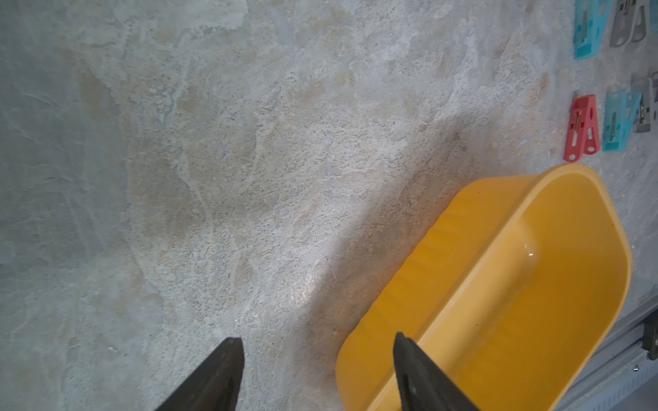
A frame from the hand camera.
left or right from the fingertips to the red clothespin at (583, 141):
Right
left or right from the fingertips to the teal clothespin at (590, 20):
Right
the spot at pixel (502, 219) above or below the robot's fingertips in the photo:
Above
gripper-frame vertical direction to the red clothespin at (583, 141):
Up
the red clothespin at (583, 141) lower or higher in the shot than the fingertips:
Higher
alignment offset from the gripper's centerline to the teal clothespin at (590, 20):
Right by 23.7 cm / up by 13.8 cm
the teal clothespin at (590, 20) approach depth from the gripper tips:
19.1 cm
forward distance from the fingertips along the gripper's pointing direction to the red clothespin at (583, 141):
16.3 cm
